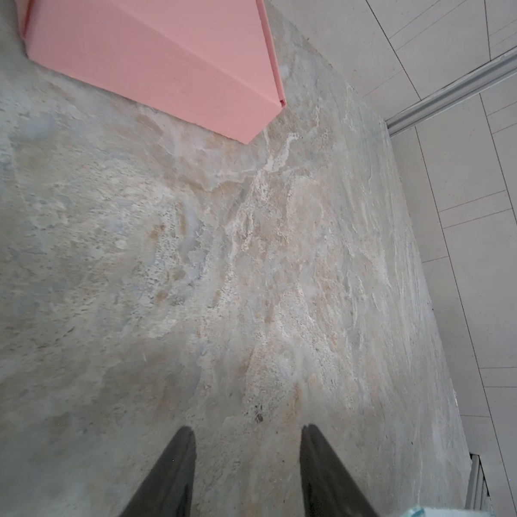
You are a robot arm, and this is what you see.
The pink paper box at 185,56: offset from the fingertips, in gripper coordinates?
left: 30 millimeters, then up: 115 millimeters, then forward: 120 millimeters
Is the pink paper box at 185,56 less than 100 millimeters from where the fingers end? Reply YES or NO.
NO
